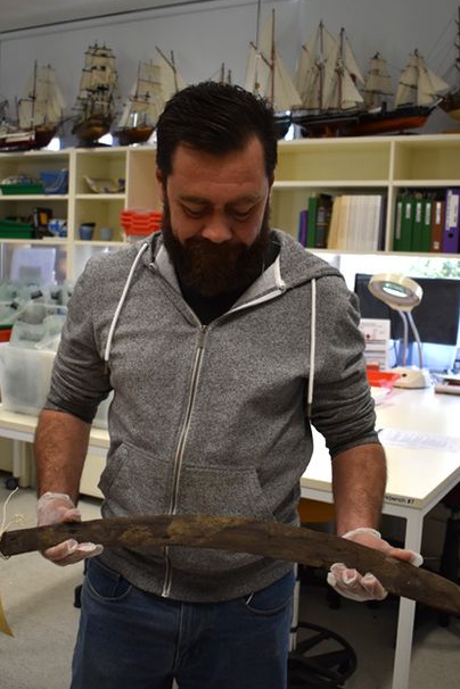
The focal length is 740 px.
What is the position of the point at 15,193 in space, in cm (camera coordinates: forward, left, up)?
(574, 166, 117)

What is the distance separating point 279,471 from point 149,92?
4529 millimetres

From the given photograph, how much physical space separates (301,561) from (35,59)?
236 inches

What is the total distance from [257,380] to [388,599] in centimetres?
237

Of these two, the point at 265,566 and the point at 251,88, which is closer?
the point at 265,566

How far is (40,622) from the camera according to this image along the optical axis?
9.43ft

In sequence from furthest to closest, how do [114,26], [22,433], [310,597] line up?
[114,26] > [310,597] > [22,433]

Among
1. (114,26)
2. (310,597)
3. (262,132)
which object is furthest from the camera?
(114,26)

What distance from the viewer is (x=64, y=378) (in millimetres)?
1273

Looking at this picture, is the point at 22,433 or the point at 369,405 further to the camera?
the point at 22,433

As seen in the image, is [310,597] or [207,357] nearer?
[207,357]

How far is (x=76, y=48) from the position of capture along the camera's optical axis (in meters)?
5.86

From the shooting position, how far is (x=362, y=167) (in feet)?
15.2

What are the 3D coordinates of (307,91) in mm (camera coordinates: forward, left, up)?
(4643, -488, 1585)

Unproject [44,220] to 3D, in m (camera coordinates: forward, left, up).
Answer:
(5.68, 1.42, 0.95)

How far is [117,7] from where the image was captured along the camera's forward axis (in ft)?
17.8

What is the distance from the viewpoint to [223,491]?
1.11 metres

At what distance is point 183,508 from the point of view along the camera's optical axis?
1.12 metres

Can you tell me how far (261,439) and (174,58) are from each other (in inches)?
189

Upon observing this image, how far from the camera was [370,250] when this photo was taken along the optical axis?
4.27m

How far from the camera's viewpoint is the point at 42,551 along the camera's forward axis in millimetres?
1091

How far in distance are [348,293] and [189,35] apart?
15.2 feet

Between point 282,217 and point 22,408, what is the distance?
2.68 m
